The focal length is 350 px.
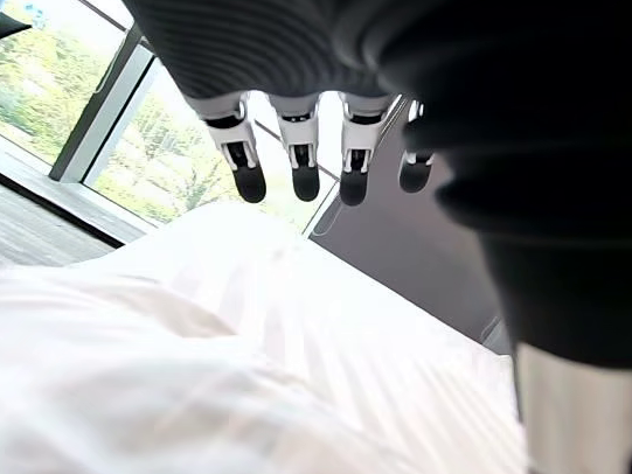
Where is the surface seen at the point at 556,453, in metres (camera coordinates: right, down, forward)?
(0.048, 0.043, 0.072)

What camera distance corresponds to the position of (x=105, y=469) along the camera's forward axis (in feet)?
0.458

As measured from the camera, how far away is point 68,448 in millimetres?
141

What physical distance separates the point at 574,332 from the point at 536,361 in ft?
0.038

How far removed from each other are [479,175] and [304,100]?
0.222ft

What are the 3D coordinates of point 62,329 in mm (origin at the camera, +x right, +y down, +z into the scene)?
(-139, 51, 194)

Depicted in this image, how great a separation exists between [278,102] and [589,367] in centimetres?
10.1

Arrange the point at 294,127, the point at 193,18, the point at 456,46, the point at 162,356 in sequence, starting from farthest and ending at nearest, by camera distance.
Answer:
the point at 162,356 > the point at 294,127 > the point at 193,18 > the point at 456,46

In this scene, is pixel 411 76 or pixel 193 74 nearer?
pixel 411 76

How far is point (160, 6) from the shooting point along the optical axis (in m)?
0.072

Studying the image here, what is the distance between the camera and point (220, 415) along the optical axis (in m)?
0.179

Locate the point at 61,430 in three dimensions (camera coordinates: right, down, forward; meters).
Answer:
(-0.105, 0.080, 0.146)

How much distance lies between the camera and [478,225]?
0.211 feet

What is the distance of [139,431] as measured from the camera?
158mm

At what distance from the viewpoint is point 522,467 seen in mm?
288

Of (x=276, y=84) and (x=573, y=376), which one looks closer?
(x=573, y=376)

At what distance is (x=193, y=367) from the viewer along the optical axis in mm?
195

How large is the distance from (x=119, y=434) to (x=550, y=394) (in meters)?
0.166

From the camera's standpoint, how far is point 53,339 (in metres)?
0.186

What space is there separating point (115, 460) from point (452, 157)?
0.557ft

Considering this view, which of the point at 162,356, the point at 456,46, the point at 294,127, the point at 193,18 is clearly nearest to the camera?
the point at 456,46

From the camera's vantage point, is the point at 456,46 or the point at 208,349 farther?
the point at 208,349

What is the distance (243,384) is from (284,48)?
17.5 centimetres
